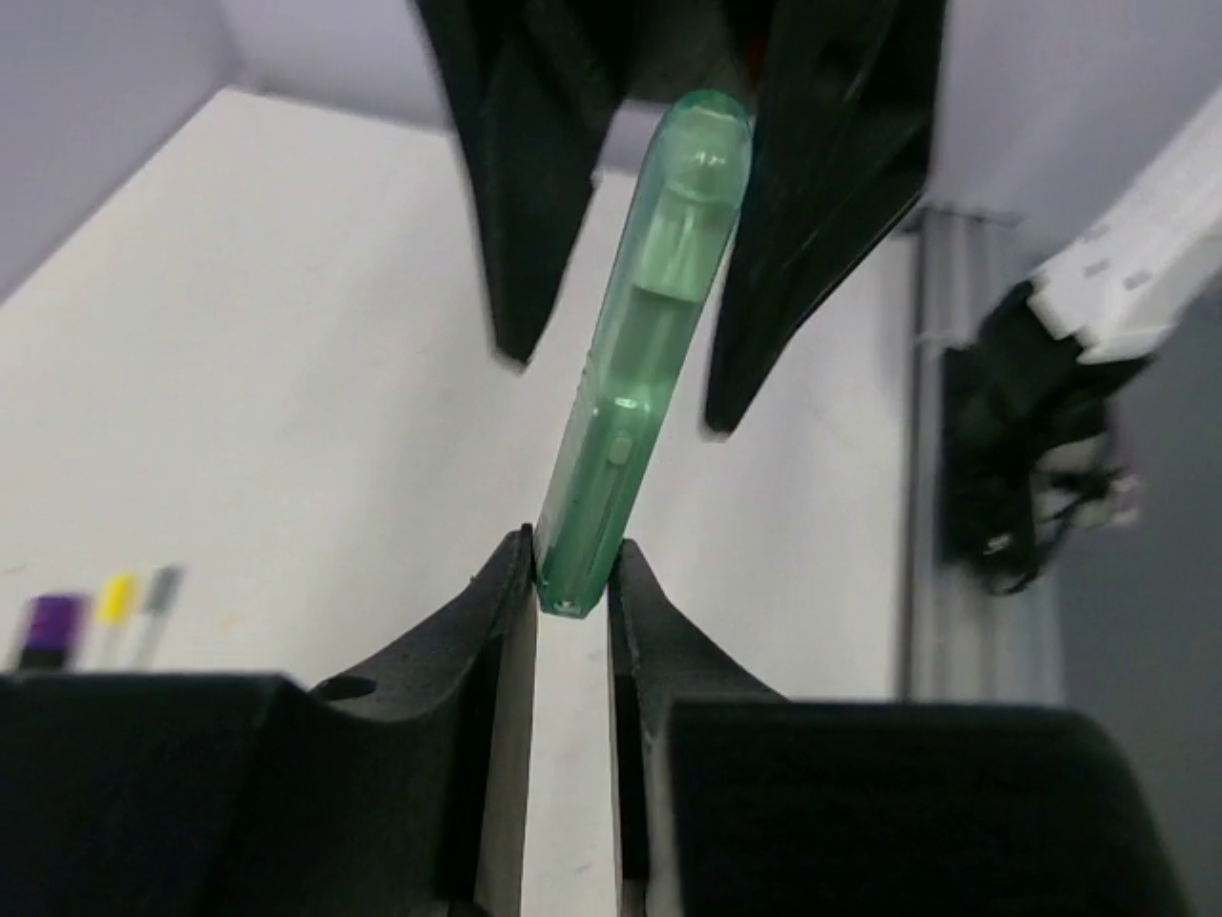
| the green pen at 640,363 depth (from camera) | 103 millimeters |
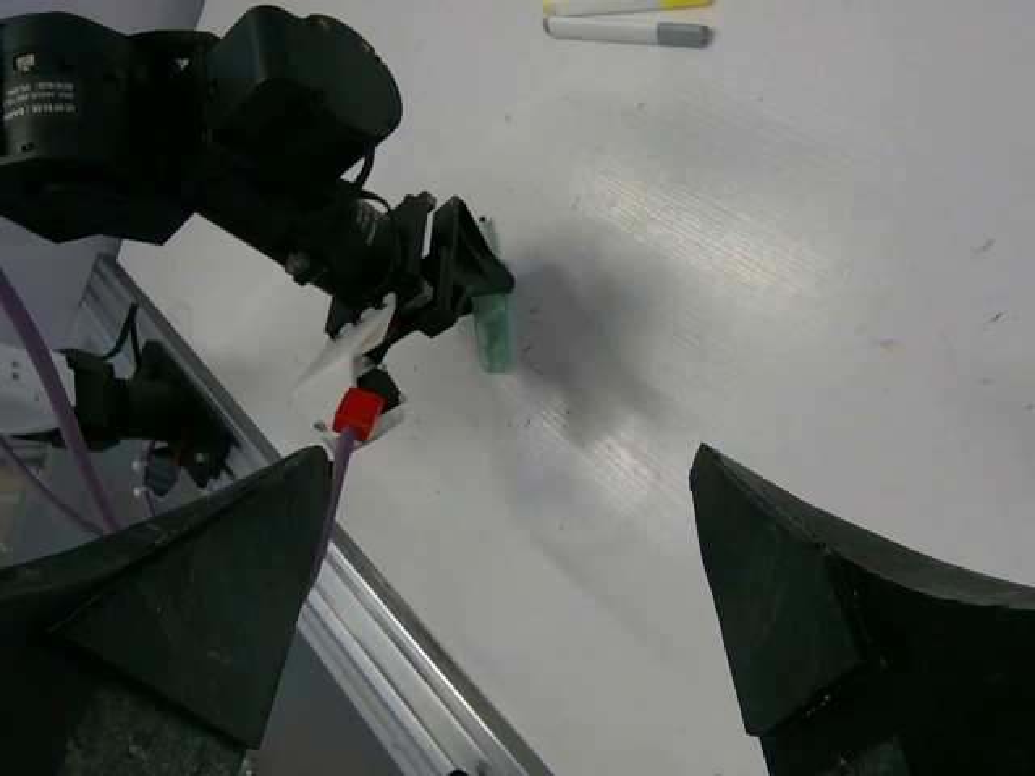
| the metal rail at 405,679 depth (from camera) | 491 millimeters |
